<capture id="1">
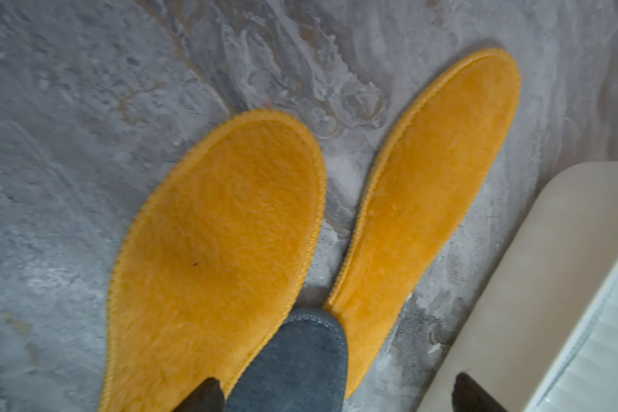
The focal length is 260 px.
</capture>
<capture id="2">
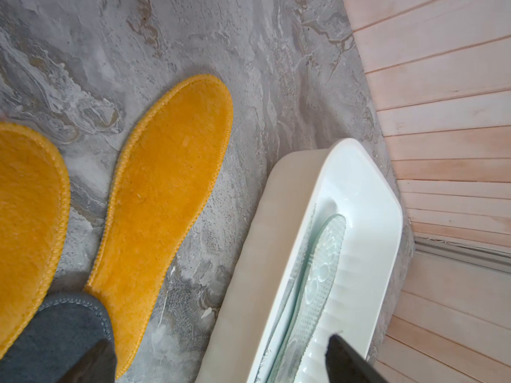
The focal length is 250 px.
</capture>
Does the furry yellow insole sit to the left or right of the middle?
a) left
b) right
a

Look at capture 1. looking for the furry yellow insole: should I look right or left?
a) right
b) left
a

